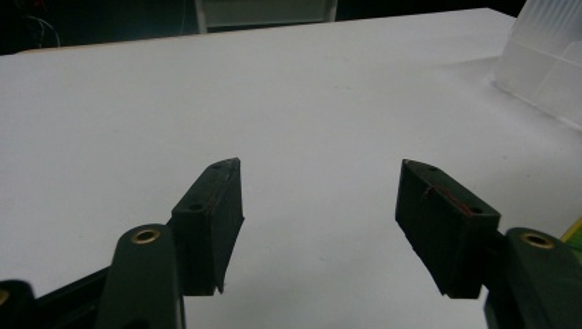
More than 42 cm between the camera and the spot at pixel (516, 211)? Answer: no
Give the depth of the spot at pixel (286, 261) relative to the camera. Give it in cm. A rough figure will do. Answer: 17 cm
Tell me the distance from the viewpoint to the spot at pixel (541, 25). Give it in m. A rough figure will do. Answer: 0.28 m
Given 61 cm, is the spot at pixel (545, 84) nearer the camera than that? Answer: yes
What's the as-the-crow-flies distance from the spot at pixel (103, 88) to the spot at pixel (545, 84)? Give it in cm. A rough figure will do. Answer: 43 cm
